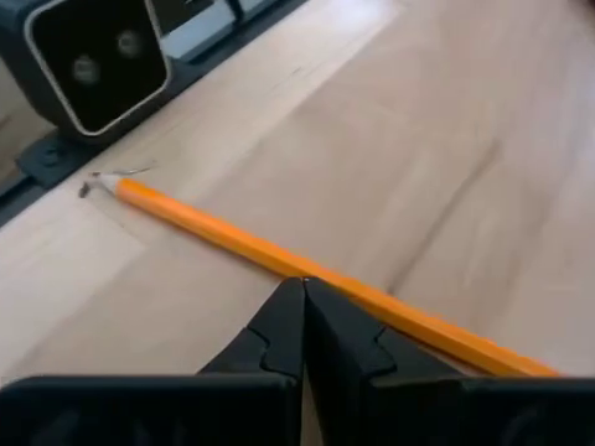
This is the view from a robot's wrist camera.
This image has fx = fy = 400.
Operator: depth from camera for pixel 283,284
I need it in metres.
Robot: 0.098 metres
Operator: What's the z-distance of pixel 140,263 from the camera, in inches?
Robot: 4.4 inches
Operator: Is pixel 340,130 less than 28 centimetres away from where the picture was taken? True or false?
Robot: true
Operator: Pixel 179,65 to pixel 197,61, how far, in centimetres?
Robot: 0.8 centimetres
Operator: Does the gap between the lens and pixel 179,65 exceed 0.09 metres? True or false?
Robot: true
